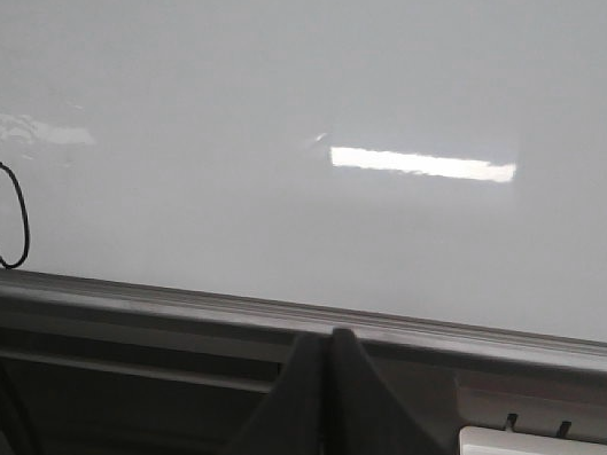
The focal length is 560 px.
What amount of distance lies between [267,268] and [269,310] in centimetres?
2.7

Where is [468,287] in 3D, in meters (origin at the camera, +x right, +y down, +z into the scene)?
(0.101, 0.036, 0.340)

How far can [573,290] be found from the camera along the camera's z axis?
329 millimetres

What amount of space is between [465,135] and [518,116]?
0.031m

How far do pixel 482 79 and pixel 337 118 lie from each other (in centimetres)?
8.6

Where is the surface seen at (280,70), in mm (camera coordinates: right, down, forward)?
(-14, -95, 341)

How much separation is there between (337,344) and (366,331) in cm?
25.3

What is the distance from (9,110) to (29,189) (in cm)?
5.3

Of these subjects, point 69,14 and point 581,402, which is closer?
point 69,14

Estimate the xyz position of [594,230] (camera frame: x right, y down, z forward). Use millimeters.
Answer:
(169, 2, 321)

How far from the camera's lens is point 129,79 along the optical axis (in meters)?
0.362

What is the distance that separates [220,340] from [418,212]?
0.166m

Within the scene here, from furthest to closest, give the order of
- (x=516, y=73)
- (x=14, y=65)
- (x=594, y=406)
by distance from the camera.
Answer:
(x=594, y=406)
(x=14, y=65)
(x=516, y=73)

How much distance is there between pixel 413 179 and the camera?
1.101 ft

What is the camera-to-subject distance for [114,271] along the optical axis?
1.248 ft

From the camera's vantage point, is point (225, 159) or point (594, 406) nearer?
point (225, 159)

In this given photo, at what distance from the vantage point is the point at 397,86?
0.329 m

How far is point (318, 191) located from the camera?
34.8cm

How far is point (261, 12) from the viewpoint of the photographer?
0.338 meters

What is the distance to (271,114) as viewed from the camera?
346mm

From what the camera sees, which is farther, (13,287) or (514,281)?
(13,287)

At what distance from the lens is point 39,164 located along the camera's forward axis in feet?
1.251

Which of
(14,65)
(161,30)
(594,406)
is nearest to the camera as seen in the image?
(161,30)
